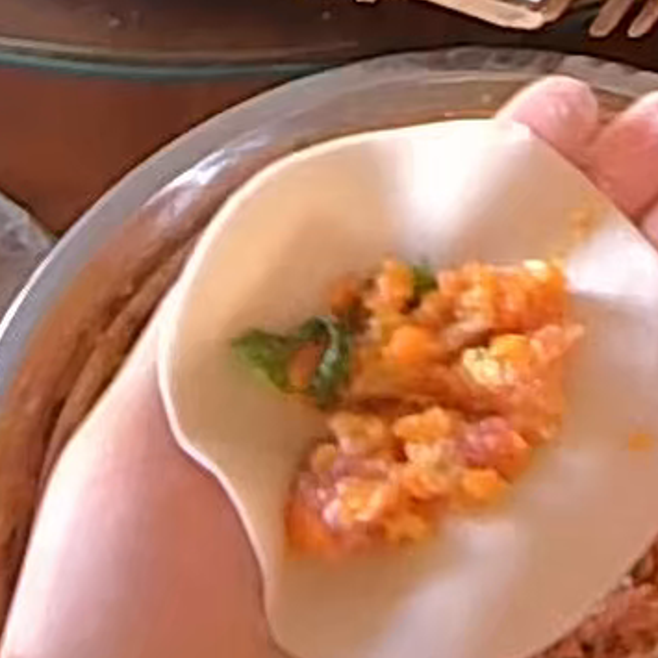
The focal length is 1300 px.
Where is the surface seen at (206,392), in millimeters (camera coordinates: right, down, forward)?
(-18, 9, 197)

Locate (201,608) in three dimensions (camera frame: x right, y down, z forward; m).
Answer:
(-0.018, 0.039, 0.186)

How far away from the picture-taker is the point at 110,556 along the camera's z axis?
0.19 m

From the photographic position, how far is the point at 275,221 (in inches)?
8.11

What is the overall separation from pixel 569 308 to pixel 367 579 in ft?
0.17

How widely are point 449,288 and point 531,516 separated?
0.04m

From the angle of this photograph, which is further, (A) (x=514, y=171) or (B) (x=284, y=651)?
(A) (x=514, y=171)

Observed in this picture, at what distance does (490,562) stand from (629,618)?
142 mm

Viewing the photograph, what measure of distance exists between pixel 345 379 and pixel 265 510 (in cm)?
2.4

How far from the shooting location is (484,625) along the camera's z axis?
19.0 centimetres

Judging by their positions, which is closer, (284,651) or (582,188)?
(284,651)

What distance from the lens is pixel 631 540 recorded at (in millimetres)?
196

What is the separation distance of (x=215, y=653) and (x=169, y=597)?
0.033 ft

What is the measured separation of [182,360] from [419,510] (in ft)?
0.14

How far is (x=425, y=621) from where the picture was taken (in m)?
0.19

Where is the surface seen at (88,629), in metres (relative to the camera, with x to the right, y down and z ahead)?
(-0.033, 0.041, 0.182)

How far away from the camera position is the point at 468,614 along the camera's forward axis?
7.47 inches

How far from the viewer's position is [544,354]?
0.628ft

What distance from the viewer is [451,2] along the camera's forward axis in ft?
1.08

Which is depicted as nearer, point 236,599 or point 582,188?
point 236,599

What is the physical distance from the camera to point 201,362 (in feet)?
0.65
